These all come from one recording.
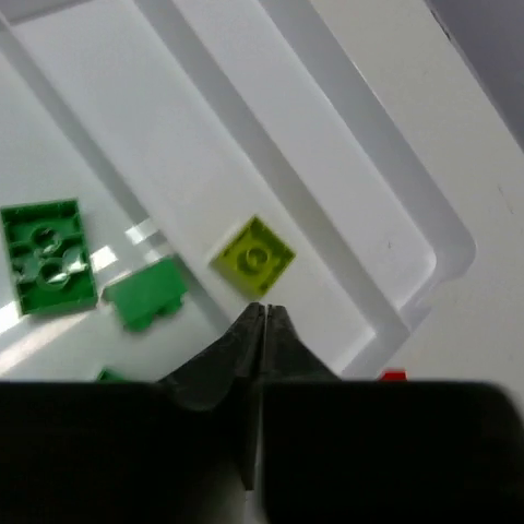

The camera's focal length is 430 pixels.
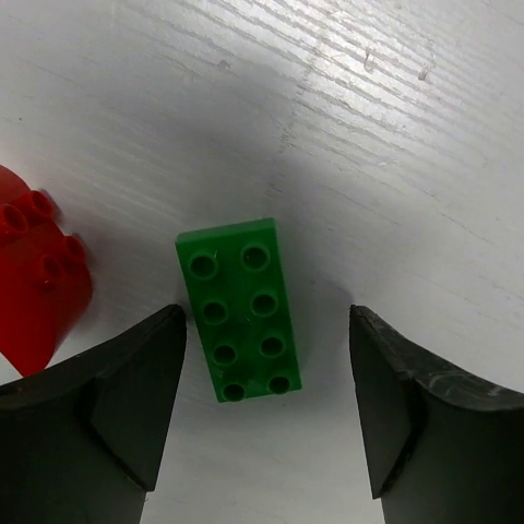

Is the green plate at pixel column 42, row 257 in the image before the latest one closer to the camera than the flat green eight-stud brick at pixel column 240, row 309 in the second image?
No.

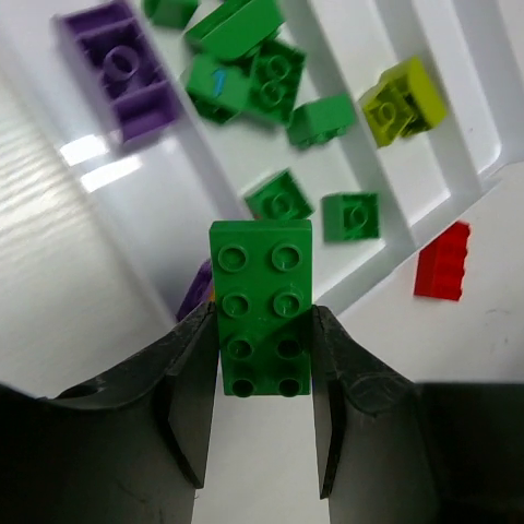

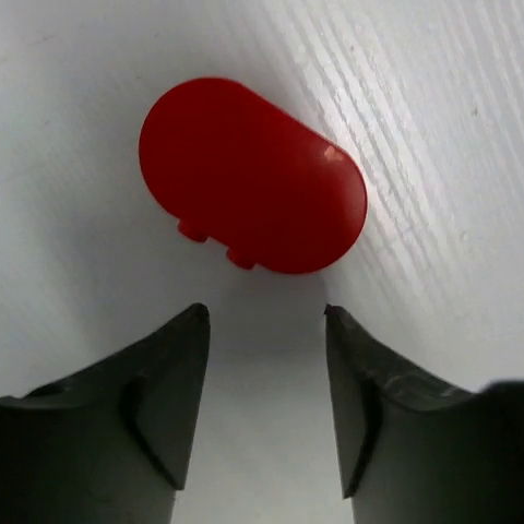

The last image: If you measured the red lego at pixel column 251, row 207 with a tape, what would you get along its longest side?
Roughly 7.3 centimetres.

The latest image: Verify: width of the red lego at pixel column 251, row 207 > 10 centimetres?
No.

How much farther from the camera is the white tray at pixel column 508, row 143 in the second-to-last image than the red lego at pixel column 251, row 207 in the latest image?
24.0 centimetres.

